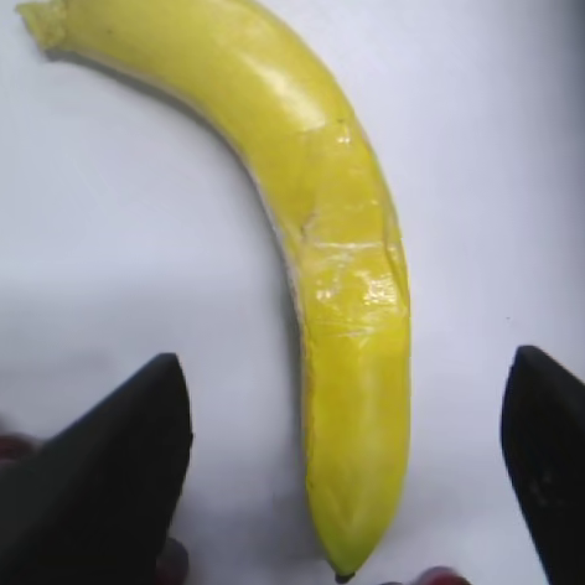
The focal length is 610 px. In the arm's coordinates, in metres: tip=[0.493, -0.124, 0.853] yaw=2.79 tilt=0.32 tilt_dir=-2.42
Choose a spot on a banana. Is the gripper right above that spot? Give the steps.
Banana: pixel (331, 260)
Where the gripper would land: (327, 355)
Error right in the image ≈ 0.002 m
Error up in the image ≈ 0.024 m
Image right, in the arm's axes = (cos(yaw), sin(yaw)) = (cos(2.79), sin(2.79)) = (-0.939, 0.344)
Image up, in the arm's axes = (-sin(yaw), cos(yaw)) = (-0.344, -0.939)
Move = error right · image right + error up · image up = 0.002 · (-0.939, 0.344) + 0.024 · (-0.344, -0.939) = (-0.010, -0.022) m
Target = tip + move = (0.493, -0.124) + (-0.010, -0.022) = (0.483, -0.146) m
Distance to move = √((-0.010)² + (-0.022)²) = 0.024 m
Lined up (within 0.02 m)? 0.024 ≥ 0.02, so no
